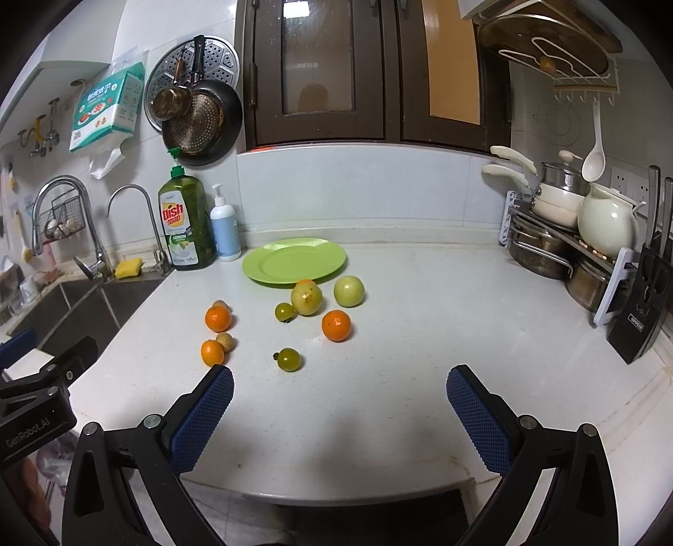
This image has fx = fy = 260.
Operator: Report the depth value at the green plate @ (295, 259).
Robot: About 569 mm
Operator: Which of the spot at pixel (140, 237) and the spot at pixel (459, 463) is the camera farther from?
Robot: The spot at pixel (140, 237)
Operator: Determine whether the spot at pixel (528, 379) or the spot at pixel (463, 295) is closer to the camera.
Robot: The spot at pixel (528, 379)
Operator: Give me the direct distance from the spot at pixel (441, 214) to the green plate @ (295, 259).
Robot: About 400 mm
